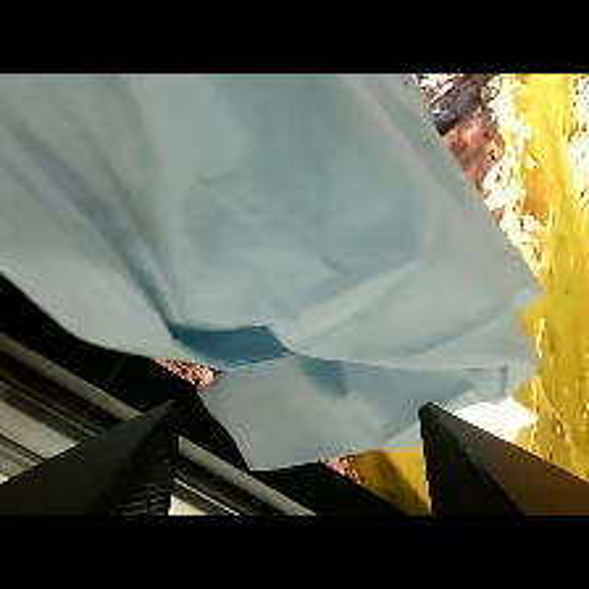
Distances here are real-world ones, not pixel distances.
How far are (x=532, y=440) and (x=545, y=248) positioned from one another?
0.436 ft

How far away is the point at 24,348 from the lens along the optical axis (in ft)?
1.32

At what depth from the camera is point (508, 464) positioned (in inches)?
4.96

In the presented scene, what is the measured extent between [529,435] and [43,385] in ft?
1.08

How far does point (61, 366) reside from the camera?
40.6 cm

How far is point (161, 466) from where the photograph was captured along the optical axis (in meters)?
0.16

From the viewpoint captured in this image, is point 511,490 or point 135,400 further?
point 135,400

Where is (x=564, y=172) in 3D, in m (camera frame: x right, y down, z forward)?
(0.165, -0.084, 0.328)

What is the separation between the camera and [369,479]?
16.54 inches

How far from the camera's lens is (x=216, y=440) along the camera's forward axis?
0.42 meters

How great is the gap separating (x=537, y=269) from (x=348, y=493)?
0.20m

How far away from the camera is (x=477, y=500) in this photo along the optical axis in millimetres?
135

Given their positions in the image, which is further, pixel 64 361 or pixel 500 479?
pixel 64 361

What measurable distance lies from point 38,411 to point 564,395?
0.35 meters

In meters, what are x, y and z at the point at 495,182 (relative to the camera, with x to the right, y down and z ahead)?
(0.130, -0.080, 0.333)

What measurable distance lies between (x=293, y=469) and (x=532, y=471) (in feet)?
1.02

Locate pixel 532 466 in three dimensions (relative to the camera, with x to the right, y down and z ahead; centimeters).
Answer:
(5.6, 2.9, 12.5)

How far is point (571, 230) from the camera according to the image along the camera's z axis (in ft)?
1.12

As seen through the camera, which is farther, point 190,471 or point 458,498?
point 190,471

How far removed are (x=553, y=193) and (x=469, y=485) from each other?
25.0cm

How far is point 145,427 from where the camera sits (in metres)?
0.15
